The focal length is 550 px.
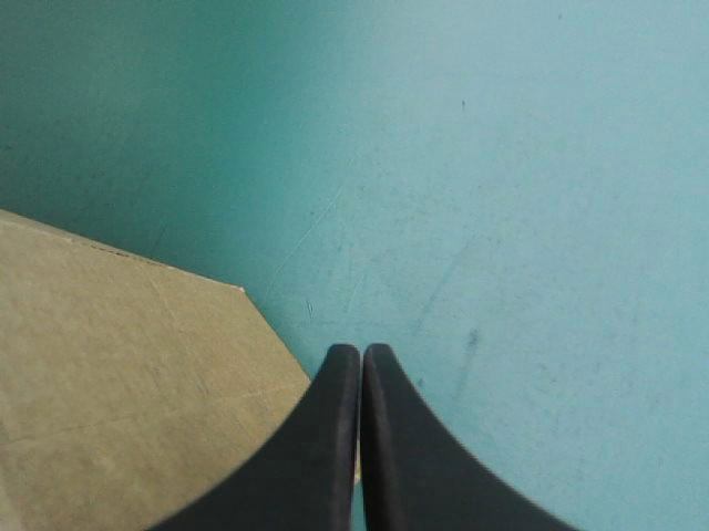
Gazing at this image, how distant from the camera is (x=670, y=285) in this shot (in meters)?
0.310

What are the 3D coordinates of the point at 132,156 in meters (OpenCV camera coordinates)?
(-0.138, -0.052, 0.345)

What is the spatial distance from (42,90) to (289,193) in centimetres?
17.8

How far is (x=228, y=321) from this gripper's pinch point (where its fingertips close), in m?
0.153

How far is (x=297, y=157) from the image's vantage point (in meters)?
0.341

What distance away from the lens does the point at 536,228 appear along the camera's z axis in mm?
322

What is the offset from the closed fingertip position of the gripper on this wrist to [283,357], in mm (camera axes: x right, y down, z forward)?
(-38, 31, 168)

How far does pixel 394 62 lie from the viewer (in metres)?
0.354

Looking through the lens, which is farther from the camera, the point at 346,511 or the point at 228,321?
the point at 228,321

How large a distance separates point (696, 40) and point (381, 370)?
0.355m

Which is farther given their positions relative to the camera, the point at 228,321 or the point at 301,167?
the point at 301,167

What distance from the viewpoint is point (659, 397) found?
0.296 m

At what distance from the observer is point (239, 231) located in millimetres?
330

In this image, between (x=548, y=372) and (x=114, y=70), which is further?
(x=114, y=70)

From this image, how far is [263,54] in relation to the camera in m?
0.360

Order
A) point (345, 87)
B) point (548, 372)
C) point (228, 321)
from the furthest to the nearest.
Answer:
1. point (345, 87)
2. point (548, 372)
3. point (228, 321)

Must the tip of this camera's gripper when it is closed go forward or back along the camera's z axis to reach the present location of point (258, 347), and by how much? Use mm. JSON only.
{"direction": "forward", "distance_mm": 145}

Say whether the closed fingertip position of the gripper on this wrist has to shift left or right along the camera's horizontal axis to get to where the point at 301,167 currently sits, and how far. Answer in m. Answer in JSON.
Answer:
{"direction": "left", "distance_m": 0.033}

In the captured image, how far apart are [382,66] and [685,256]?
0.696ft

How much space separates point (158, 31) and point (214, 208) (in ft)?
0.432

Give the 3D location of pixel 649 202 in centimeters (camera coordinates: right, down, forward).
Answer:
(17.3, -2.2, 32.3)

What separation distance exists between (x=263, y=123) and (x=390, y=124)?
0.265 ft

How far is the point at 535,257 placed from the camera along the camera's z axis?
12.52 inches

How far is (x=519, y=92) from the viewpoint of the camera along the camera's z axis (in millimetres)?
344

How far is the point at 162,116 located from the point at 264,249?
11.2cm

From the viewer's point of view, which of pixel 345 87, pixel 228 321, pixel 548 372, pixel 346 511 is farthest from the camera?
pixel 345 87

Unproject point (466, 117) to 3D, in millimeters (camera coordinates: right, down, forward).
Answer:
(71, -76, 342)
